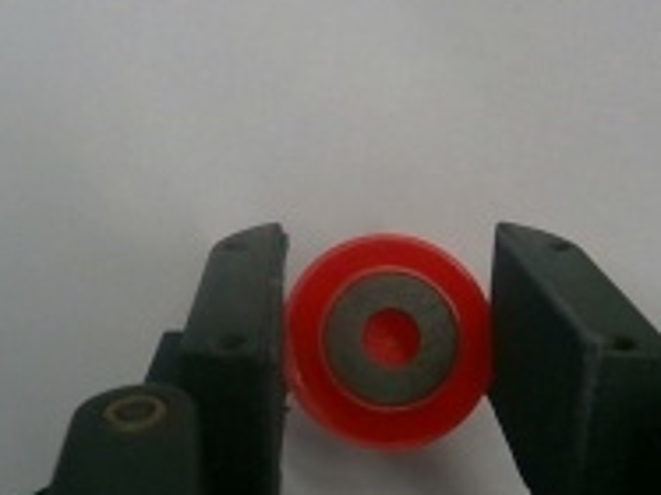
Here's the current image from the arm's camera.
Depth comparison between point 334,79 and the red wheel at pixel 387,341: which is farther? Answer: point 334,79
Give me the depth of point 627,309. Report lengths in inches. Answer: 3.0 inches
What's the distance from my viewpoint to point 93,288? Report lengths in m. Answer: 0.135 metres
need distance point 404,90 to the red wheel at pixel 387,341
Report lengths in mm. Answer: 67 millimetres
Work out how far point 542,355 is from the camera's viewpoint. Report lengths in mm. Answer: 81 millimetres
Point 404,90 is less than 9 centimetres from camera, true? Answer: no
